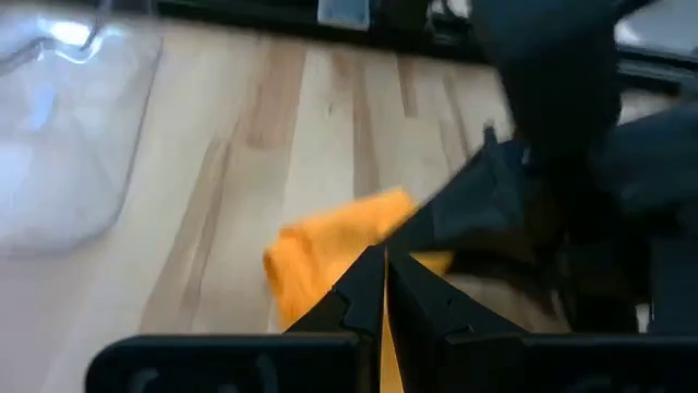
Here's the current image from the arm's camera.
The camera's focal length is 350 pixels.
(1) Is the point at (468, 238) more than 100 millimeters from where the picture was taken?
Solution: Yes
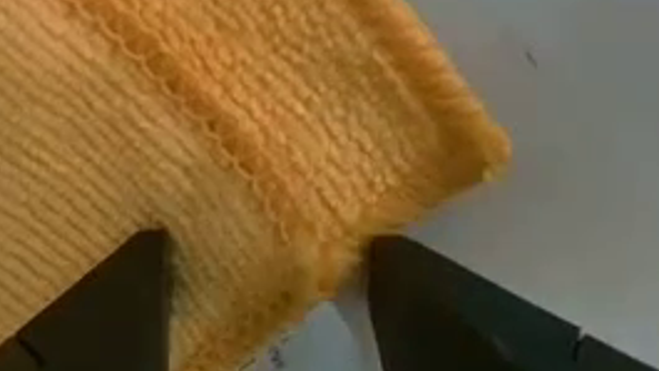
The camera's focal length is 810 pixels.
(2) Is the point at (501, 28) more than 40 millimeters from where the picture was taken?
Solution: Yes
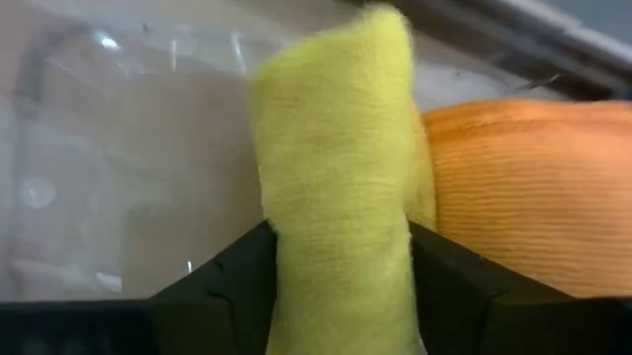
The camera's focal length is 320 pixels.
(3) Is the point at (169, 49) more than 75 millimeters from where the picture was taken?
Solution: Yes
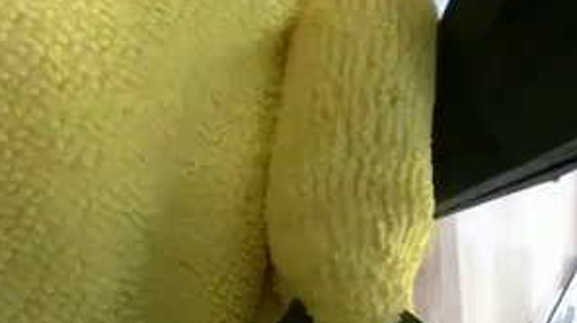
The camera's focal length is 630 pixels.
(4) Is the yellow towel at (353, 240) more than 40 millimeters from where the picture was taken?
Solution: Yes
